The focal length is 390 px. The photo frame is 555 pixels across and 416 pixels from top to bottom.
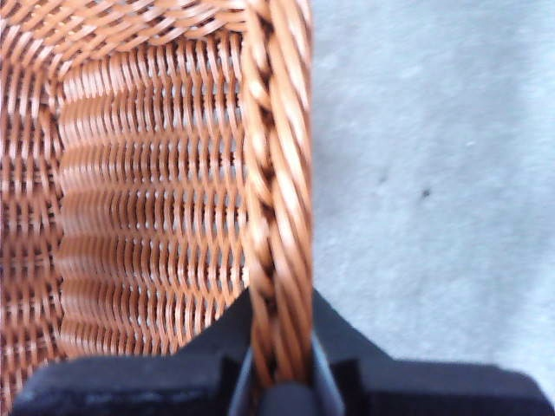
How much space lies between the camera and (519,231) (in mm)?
191

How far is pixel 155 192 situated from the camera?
19.6cm

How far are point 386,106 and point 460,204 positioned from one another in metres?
0.070

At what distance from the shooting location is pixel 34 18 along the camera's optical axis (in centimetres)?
19.7

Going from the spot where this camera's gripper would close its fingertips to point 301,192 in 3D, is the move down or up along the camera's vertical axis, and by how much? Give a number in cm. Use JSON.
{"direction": "up", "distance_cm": 2.9}

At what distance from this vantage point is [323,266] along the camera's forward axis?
0.756 feet

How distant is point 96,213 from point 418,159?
17.9 centimetres

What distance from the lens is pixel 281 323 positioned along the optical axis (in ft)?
0.281

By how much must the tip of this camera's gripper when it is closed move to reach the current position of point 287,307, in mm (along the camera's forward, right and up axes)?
(-48, 1, 4)

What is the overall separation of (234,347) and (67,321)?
0.614 ft

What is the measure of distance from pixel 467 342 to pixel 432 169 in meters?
0.090

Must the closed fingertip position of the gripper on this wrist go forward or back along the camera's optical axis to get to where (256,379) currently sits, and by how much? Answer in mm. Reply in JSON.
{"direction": "back", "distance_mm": 45}

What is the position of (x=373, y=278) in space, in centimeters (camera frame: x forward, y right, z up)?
(21.8, 4.9, -4.0)

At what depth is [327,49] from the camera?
24.9 centimetres

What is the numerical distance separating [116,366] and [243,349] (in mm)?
31

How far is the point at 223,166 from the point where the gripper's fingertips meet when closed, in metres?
0.069

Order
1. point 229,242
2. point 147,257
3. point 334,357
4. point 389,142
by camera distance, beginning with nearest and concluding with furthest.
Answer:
point 334,357, point 229,242, point 147,257, point 389,142

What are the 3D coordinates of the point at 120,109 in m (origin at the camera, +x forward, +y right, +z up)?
(0.209, -0.087, 0.052)

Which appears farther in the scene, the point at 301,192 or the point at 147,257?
the point at 147,257

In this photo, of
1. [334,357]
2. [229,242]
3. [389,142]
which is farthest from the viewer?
[389,142]

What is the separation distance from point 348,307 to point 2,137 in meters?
0.214

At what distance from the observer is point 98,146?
0.709ft

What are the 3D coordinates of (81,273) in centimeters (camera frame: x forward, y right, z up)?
(22.1, -11.4, -3.8)

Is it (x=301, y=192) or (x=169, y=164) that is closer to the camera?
(x=301, y=192)

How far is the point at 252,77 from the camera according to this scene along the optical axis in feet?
0.290

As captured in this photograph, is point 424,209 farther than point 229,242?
Yes

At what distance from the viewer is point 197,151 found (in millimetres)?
186
